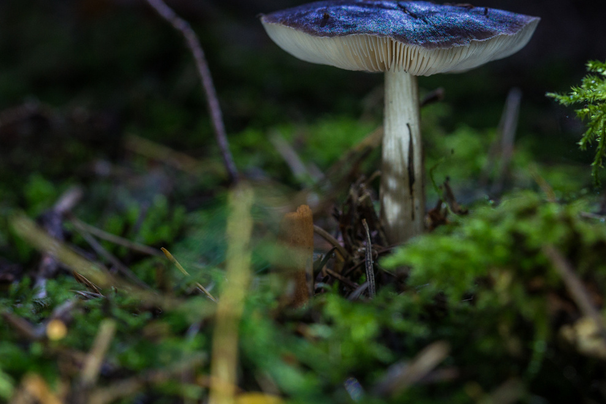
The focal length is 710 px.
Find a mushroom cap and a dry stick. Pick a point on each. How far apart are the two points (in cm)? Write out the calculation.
Mushroom cap: pixel (397, 34), depth ≈ 16.3 cm
Dry stick: pixel (223, 355), depth ≈ 13.6 cm
Offset in the image plane ≈ 8.2 cm
Depth offset = 16.3 - 13.6 = 2.7 cm
Distance = √(offset in the image plane² + depth offset²) = √(8.2² + 2.7²) = 8.6 cm
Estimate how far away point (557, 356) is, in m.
0.138
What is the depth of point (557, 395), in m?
0.140
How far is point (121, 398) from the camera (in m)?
0.133
